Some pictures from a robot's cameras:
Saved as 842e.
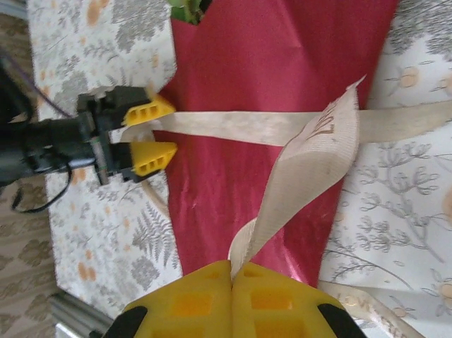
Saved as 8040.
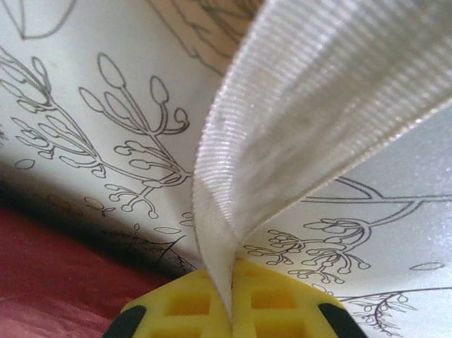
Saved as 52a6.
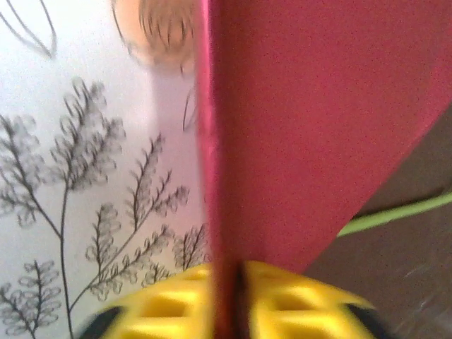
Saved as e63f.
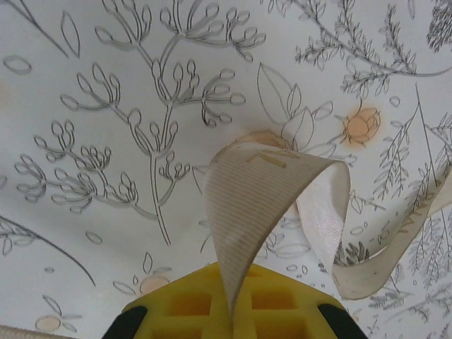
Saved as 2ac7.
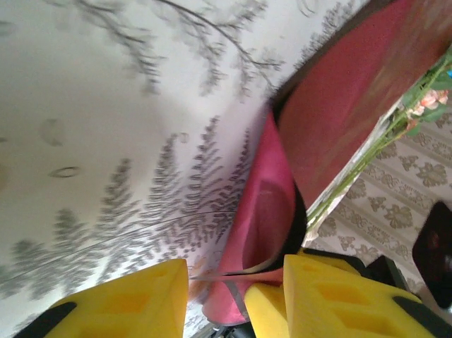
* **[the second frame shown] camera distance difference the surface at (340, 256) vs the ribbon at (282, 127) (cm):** 2.4
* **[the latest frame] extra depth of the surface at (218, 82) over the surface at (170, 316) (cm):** 2.0
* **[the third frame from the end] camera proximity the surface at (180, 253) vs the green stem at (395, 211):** surface at (180, 253)
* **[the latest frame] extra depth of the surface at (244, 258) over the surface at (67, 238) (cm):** 6.2
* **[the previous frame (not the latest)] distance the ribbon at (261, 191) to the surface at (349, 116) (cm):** 7.4
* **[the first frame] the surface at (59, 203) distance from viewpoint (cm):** 61.1
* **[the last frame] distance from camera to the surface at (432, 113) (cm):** 53.6
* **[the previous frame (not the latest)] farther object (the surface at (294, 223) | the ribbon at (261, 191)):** surface at (294, 223)
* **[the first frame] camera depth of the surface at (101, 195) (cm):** 49.6
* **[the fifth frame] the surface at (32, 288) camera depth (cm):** 8.3
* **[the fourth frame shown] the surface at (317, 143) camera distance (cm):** 12.3
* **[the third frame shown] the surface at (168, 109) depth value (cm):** 7.3
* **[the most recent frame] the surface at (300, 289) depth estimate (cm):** 6.9
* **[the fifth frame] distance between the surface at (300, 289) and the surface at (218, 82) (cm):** 6.8
